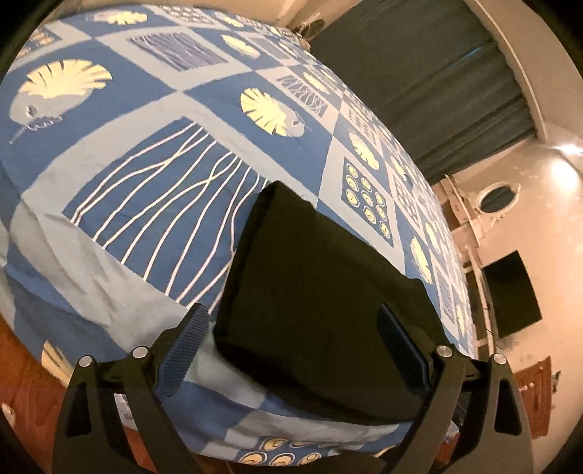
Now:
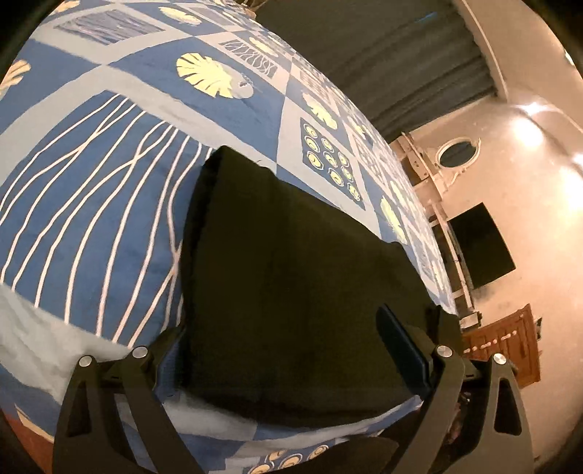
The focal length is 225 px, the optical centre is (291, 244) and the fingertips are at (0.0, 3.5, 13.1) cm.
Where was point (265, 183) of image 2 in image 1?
[306, 213]
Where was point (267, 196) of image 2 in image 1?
[309, 226]
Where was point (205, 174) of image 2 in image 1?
[260, 200]
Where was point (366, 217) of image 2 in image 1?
[393, 253]
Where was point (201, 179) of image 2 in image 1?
[257, 203]
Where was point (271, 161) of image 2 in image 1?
[314, 196]
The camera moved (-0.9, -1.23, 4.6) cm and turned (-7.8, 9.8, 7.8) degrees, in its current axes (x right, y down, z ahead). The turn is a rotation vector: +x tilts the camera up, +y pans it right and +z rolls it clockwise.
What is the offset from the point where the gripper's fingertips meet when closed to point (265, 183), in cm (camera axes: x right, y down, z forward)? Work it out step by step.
Same point in image 1: (306, 213)
Lens distortion: small
With the camera's turn undone = (306, 213) rotated by (7.8, -9.8, -7.8) degrees = (261, 182)
Disparity in x = 261 - 265 = -4 px, too small to triangulate
Depth by eye ~ 13.9 cm
Right of the camera ~ -1.7 cm
Down from the camera ~ -3.9 cm
Offset = (right, down, depth) - fingertips = (-1.7, -3.9, 13.9) - (0.0, 3.5, 13.1) = (-1.7, -7.4, 0.8) cm
Between the fingers? no
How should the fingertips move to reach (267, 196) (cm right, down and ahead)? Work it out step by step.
Same point in image 1: (309, 226)
Lens distortion: small
With the camera's turn undone = (309, 226) rotated by (7.8, -9.8, -7.8) degrees = (266, 195)
Disparity in x = 266 - 267 = -1 px, too small to triangulate
Depth by eye ~ 13.7 cm
Right of the camera = (x - centre x) * depth / focal length = (267 - 291) * 13.7 / 225 = -1.5 cm
Down from the camera = (y - centre y) * depth / focal length = (196 - 244) * 13.7 / 225 = -2.9 cm
Offset = (right, down, depth) - fingertips = (-1.5, -2.9, 13.7) - (0.0, 3.5, 13.1) = (-1.5, -6.4, 0.6) cm
Between the fingers? no
